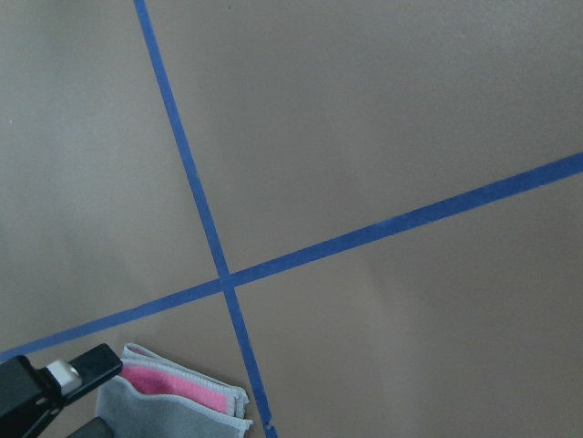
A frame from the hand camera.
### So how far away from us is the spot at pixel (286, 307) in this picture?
0.291 meters.

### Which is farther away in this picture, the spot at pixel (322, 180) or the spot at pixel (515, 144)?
The spot at pixel (322, 180).

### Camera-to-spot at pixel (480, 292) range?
0.240 meters.

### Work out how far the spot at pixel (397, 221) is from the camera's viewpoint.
0.258 meters.

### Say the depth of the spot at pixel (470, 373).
0.244 meters.

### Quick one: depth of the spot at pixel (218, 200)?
0.313 meters.

